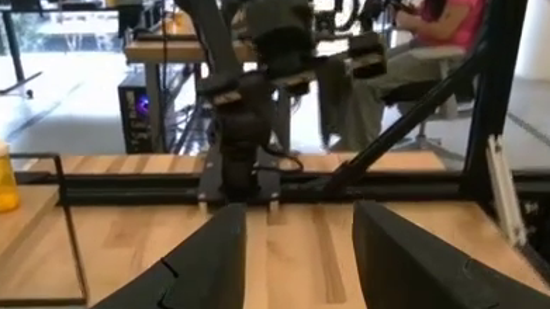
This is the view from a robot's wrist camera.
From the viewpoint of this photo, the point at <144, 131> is 2.61 meters away.
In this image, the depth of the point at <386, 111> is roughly 2.31 meters.
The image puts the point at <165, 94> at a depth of 2.20 meters.
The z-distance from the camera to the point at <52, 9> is 3.63 meters.
